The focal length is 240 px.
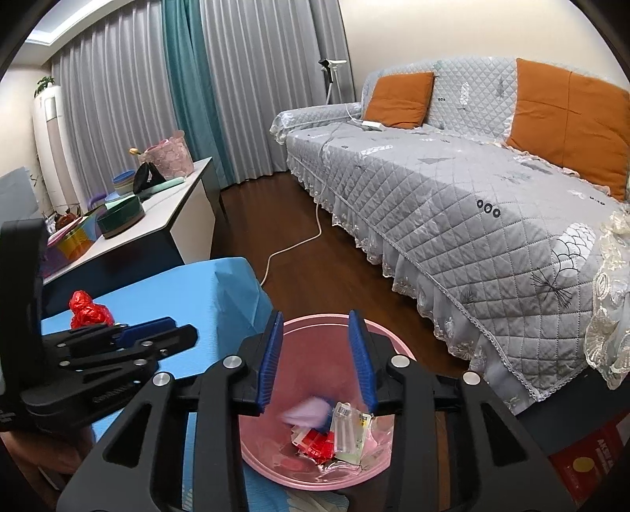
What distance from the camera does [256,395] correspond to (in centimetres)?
6.7

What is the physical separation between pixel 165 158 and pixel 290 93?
1620mm

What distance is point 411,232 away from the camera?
0.531 metres

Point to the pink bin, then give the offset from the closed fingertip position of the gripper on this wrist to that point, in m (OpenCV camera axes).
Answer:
(327, 464), offset (0.024, 0.358, 0.209)

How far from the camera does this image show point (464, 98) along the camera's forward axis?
79.8cm

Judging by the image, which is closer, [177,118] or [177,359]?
[177,359]

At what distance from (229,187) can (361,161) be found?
6.021 ft

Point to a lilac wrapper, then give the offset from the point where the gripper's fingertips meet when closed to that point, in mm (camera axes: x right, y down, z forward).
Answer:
(306, 411), offset (-18, 256, 267)

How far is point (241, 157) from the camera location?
81.33 inches

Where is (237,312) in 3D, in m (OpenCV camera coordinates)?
(-0.148, 0.103, 0.440)

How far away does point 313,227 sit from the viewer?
1.212 m

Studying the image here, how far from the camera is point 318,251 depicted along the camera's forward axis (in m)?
1.039

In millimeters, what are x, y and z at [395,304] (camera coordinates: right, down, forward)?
(254, 143, 721)

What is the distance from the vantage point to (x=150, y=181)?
0.727m

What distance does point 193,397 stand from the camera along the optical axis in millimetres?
64

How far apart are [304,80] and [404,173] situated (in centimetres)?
205.6

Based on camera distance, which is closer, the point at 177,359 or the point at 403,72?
the point at 177,359

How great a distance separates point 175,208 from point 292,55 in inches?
83.78

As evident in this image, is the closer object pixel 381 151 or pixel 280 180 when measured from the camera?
pixel 381 151
